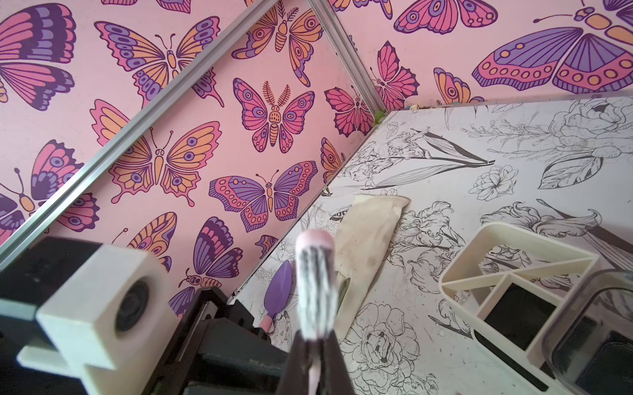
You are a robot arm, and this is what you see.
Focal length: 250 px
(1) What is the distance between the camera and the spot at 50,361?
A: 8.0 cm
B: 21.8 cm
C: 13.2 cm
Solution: A
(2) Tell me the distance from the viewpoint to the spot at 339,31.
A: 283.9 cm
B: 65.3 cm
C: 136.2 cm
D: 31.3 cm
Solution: B
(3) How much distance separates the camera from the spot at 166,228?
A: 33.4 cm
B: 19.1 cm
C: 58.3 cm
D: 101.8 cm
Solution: C
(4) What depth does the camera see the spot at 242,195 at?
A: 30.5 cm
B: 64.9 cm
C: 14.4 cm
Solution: B
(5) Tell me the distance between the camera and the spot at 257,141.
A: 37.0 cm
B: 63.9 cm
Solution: B
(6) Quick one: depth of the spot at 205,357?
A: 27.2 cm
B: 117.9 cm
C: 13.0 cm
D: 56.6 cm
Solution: C
